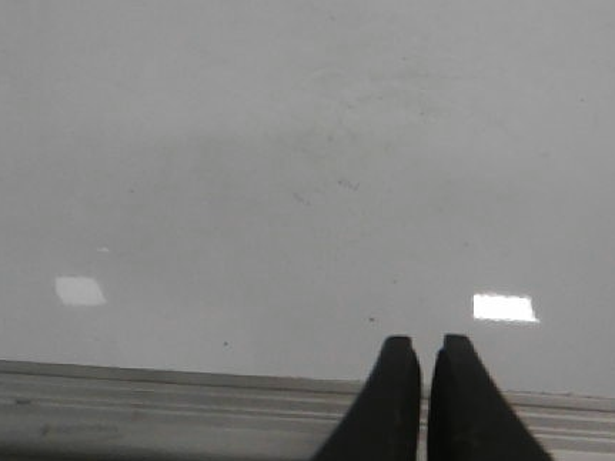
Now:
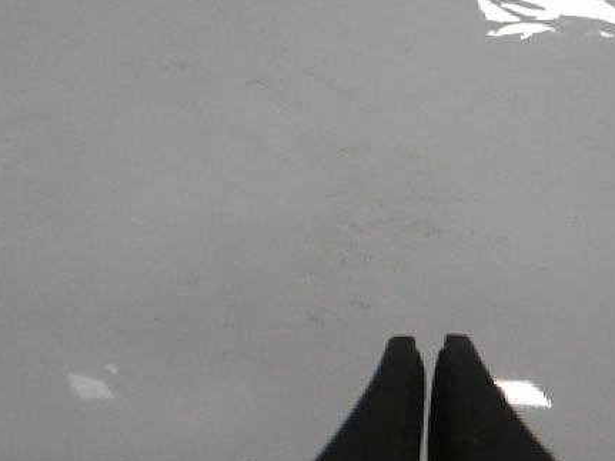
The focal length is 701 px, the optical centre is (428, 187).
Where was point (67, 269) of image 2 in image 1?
[31, 136]
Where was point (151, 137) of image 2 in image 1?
out of view
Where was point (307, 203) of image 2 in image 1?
[292, 75]
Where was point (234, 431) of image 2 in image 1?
[213, 311]
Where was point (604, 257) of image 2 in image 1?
[610, 143]
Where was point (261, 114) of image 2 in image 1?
out of view
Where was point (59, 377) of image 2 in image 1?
[25, 250]
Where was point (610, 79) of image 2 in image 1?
out of view
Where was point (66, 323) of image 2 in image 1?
[31, 193]
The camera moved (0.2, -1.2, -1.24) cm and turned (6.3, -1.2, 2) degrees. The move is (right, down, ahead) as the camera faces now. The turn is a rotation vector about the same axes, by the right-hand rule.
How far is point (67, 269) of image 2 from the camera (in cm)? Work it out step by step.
Match in image 1: (31, 136)
Lens distortion: small
Without the rotation = (31, 136) rotated by (-6.3, 1.2, -2) degrees = (50, 227)
Disparity in y = 227 − 269 = -42 px
Pixels from centre = 227 − 187 = 40 px
Depth = (focal length × move down − pixels from centre × move ahead) ÷ disparity = (701 × (-1.2) − 40 × (-1.24)) ÷ (-42) = (-841.2 − (-49.6)) ÷ (-42) = -791.6 ÷ (-42) = 18.8 cm
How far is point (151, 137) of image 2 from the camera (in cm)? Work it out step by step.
Match in image 1: out of view, so can't triangulate
Depth ≈ 19.9 cm
